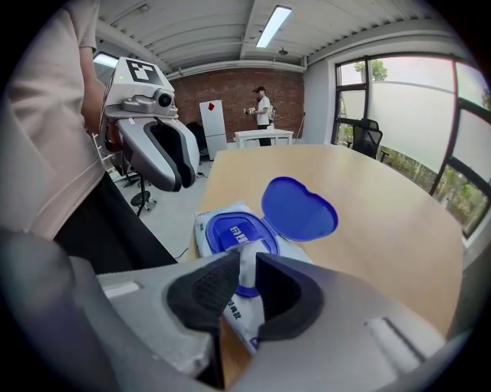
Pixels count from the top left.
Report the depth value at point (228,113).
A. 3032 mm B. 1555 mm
A
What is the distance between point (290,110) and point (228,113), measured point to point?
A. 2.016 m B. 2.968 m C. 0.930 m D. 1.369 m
A
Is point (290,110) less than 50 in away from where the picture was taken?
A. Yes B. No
B
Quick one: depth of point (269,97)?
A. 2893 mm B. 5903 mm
A
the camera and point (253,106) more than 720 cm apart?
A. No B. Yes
A
